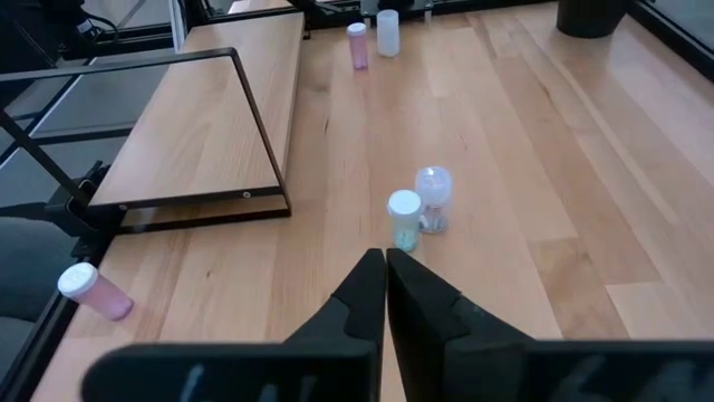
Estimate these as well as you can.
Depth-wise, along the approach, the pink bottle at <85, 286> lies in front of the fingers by 14.5 centimeters.
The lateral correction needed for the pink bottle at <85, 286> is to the left.
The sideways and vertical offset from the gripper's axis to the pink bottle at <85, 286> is 22.7 centimeters to the left and 10.8 centimeters down.
